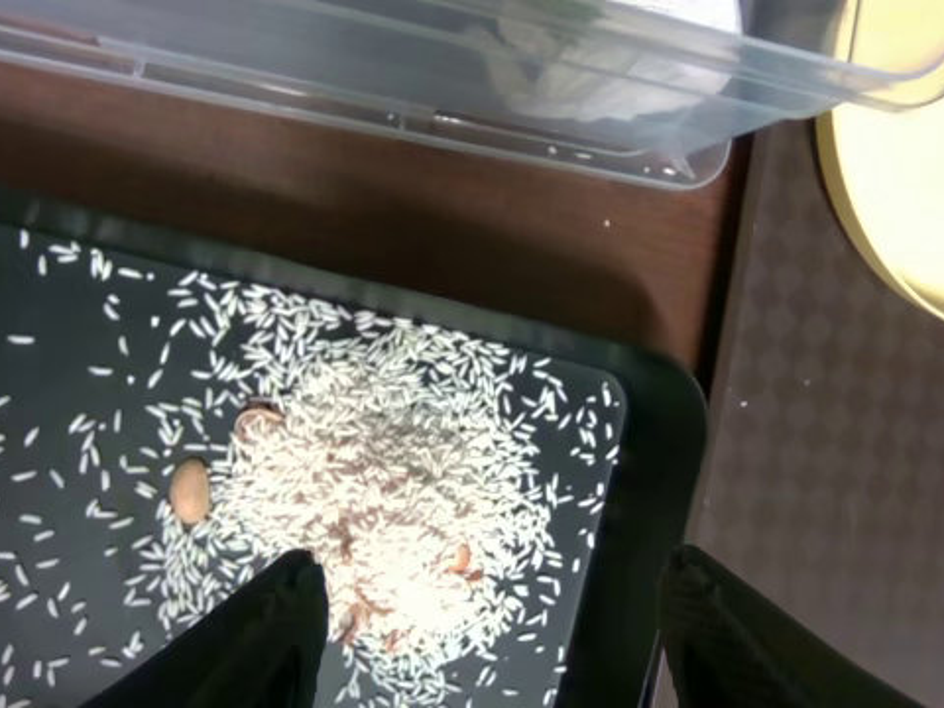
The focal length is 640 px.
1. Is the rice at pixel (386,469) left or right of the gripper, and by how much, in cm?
left: 3.3 cm
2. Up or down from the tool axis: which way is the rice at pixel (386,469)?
down
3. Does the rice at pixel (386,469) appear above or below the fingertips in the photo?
above
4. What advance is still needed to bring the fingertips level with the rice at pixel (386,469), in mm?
107 mm
